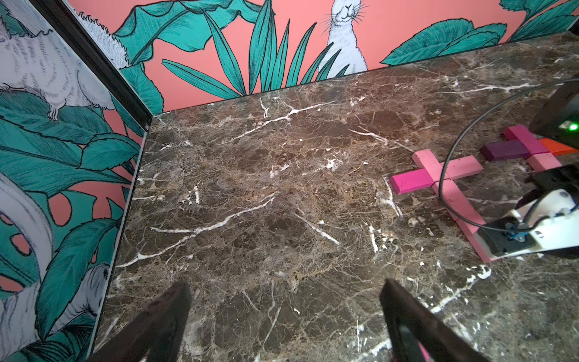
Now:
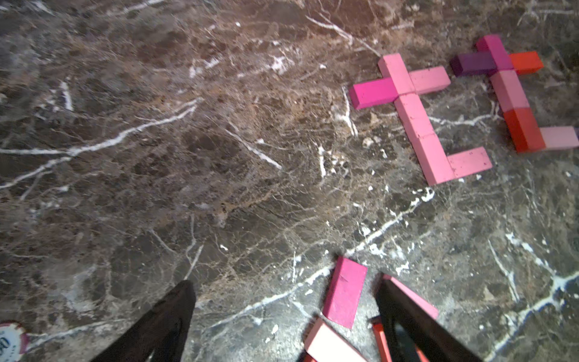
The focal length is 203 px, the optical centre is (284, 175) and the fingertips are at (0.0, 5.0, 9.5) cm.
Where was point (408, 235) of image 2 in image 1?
[471, 313]
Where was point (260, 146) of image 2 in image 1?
[321, 226]
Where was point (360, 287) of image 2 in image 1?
out of view
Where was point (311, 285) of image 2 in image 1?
[376, 356]
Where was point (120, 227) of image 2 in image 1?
[223, 287]
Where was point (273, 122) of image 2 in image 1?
[330, 207]
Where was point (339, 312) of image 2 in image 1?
out of view
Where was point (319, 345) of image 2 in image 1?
out of view
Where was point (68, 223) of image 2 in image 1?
[191, 282]
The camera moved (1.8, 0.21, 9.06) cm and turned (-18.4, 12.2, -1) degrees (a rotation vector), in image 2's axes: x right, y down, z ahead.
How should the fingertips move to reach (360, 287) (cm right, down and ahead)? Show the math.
Same point in image 1: out of view, so can't triangulate
Depth ≈ 21.7 cm
Right of the camera ≈ 8.2 cm
Down from the camera ≈ 11.3 cm
From the fingertips = (right, down, depth) − fingertips = (8.2, 11.3, 21.7) − (0.0, 5.0, 9.5) = (8.2, 6.3, 12.2) cm
Is that point where the fingertips would close? no
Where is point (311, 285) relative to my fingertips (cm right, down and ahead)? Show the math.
Same point in image 1: (376, 356)
Lens distortion: small, but non-square pixels can throw off triangulation
Depth ≈ 22.6 cm
Right of the camera ≈ 3.1 cm
Down from the camera ≈ 11.4 cm
From the fingertips = (right, down, depth) − fingertips = (3.1, 11.4, 22.6) − (0.0, 5.0, 9.5) = (3.1, 6.4, 13.1) cm
Is that point where the fingertips would close? no
